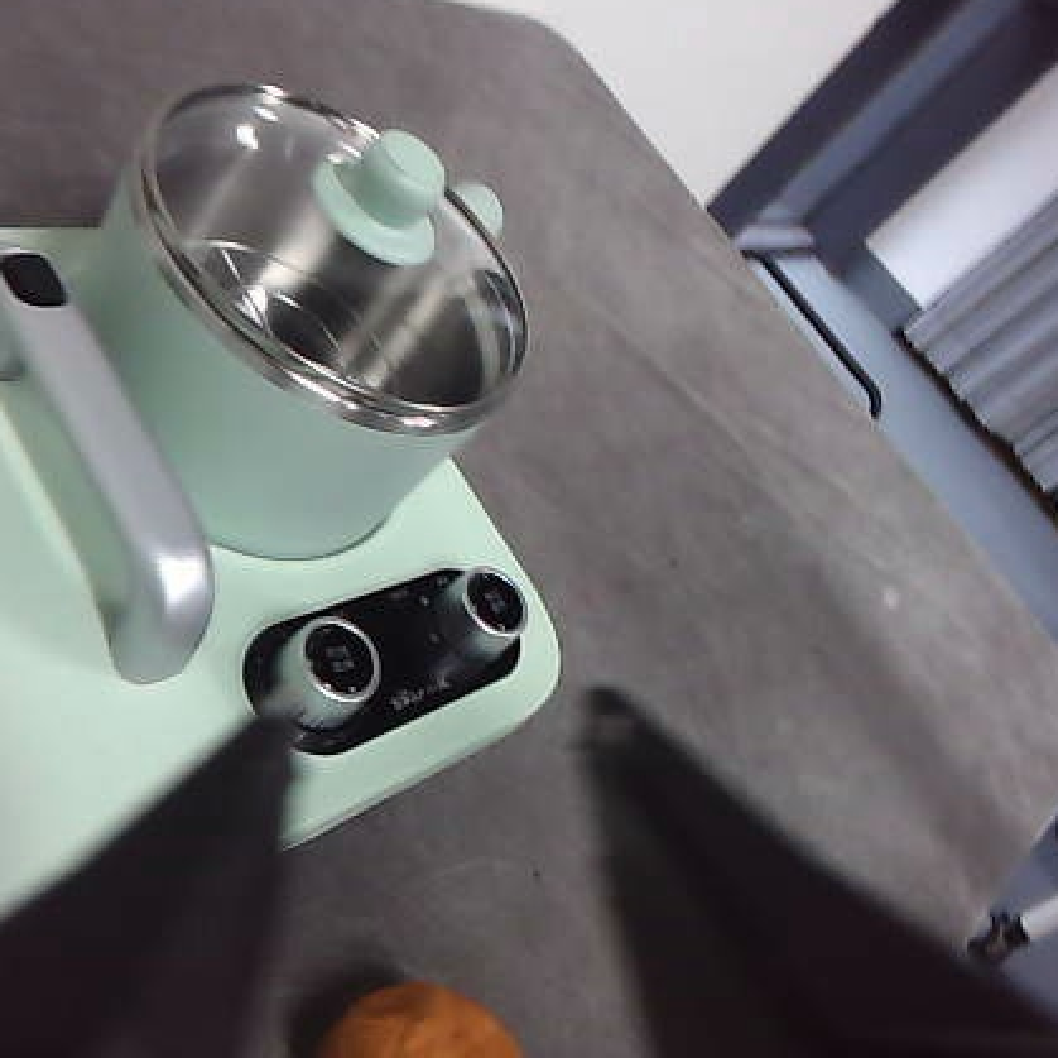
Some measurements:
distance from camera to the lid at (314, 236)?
It's roughly 40.1 cm from the lens.
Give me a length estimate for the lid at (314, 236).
15.2 cm.
